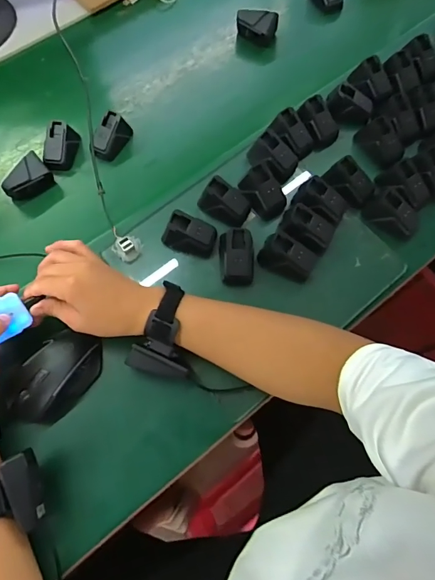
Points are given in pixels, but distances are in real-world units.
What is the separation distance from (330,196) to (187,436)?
0.344 metres

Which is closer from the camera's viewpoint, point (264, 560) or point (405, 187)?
point (264, 560)

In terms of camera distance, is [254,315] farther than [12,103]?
No

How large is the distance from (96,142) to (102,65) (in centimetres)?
20.5

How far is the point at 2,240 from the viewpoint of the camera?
54.8cm

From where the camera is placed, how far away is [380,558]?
28.9cm

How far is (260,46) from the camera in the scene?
66.8 centimetres

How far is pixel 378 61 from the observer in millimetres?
590

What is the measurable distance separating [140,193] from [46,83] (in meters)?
0.305

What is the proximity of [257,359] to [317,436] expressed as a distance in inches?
8.98

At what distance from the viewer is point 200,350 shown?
1.501 feet

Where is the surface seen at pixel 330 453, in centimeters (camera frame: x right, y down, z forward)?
(15.9, 23.1, 60.2)

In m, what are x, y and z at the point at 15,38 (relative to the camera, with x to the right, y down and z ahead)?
(-0.356, -0.445, 0.663)

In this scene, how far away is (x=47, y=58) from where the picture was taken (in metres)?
0.668

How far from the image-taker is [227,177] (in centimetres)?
57.0

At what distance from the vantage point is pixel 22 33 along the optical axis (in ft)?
2.194

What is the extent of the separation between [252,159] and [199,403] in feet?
1.083

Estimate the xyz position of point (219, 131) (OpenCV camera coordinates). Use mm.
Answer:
(2, -243, 599)

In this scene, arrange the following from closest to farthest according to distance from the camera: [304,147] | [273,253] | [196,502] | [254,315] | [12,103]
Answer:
[254,315] < [273,253] < [304,147] < [12,103] < [196,502]

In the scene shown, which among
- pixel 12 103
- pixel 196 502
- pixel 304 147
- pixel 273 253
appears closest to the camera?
pixel 273 253

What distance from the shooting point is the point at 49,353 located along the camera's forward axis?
1.514 feet

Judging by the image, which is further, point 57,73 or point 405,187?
point 57,73

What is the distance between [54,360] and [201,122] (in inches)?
16.10
